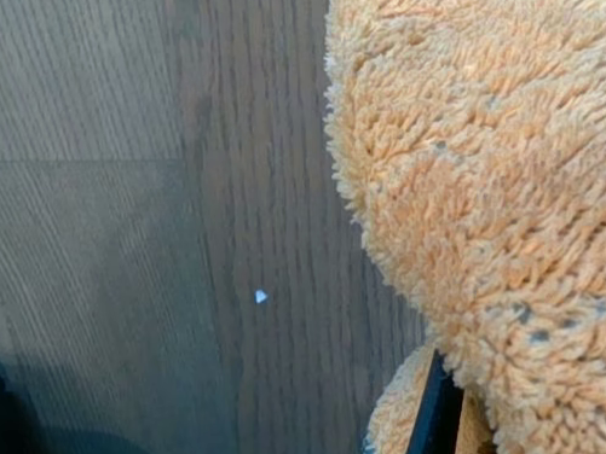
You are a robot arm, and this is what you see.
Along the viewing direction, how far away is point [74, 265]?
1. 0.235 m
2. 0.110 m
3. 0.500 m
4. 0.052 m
3.
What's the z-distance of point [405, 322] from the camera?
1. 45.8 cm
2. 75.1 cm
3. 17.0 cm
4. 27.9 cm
1.
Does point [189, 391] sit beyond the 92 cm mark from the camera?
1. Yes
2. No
2.
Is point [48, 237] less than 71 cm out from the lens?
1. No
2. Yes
2.
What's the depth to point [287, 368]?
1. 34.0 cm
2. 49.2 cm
2.
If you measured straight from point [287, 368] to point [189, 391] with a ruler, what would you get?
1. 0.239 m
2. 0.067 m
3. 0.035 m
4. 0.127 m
2.
